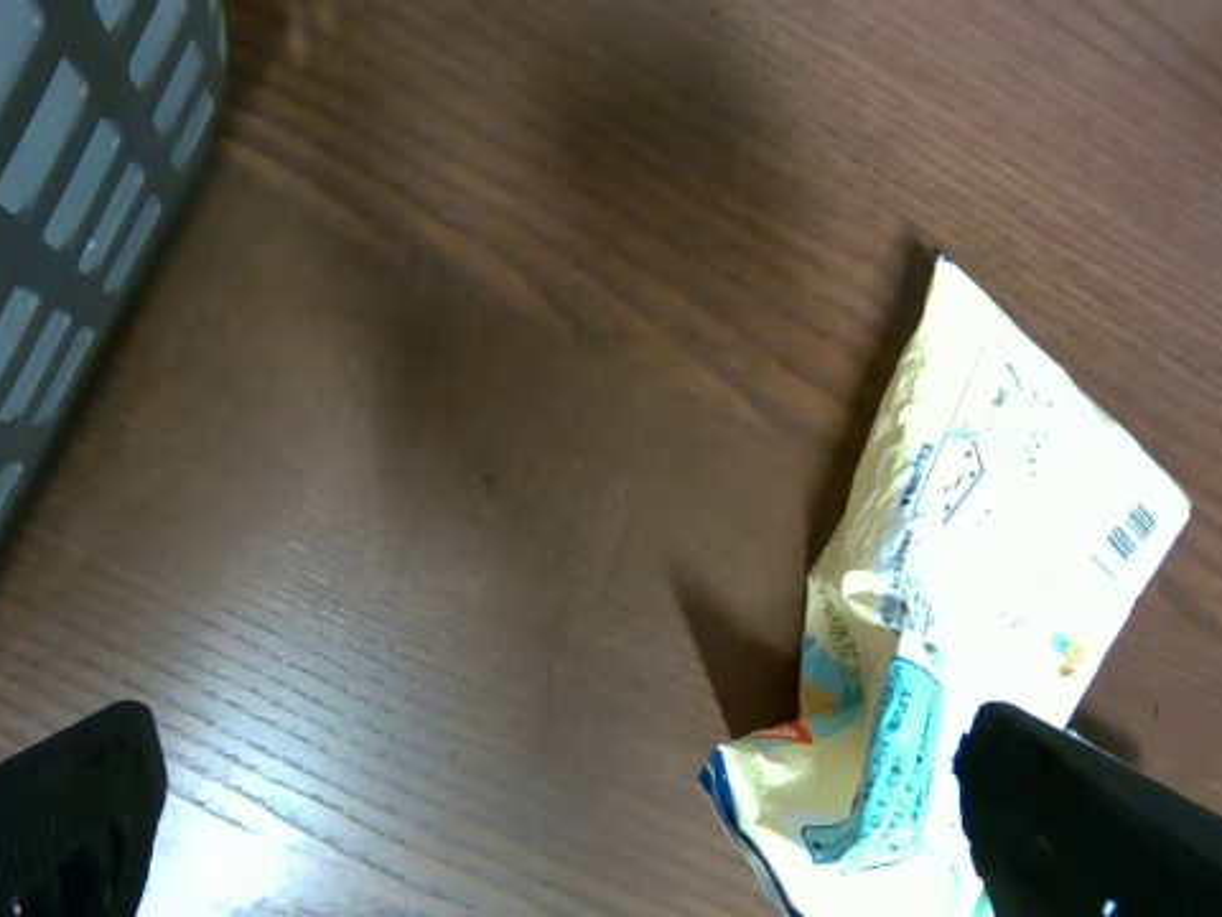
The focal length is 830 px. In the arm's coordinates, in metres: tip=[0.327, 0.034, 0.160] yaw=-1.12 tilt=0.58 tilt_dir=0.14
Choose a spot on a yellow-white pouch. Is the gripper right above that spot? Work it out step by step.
Yellow-white pouch: at (1014, 520)
Where the gripper would land: (444, 613)
Gap right in the image ≈ 0.166 m
Gap up in the image ≈ 0.031 m
Image right, in the arm's axes = (cos(yaw), sin(yaw)) = (cos(-1.12), sin(-1.12)) = (0.436, -0.900)
Image up, in the arm's axes = (-sin(yaw), cos(yaw)) = (0.900, 0.436)
Move = gap right × image right + gap up × image up = 0.166 × (0.436, -0.900) + 0.031 × (0.900, 0.436) = (0.100, -0.136) m
Goal = tip + move = (0.327, 0.034) + (0.100, -0.136) = (0.427, -0.102) m
Distance to move = √(0.100² + (-0.136)²) = 0.169 m
Lined up (within 0.02 m)? 0.169 ≥ 0.02, so no
